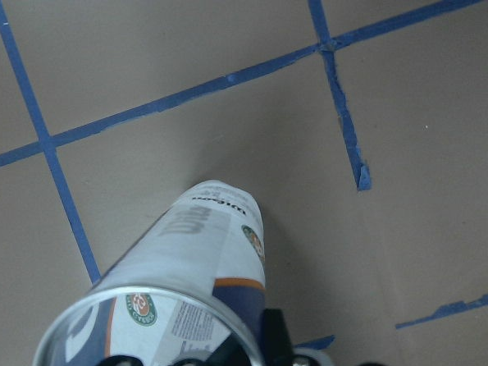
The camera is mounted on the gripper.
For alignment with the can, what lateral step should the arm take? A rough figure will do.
To line the gripper up with the can, it needs to move 3 cm left.
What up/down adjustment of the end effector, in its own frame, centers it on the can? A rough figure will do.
Looking through the wrist camera, the vertical separation between the gripper's forward line and the can is 3 cm up.
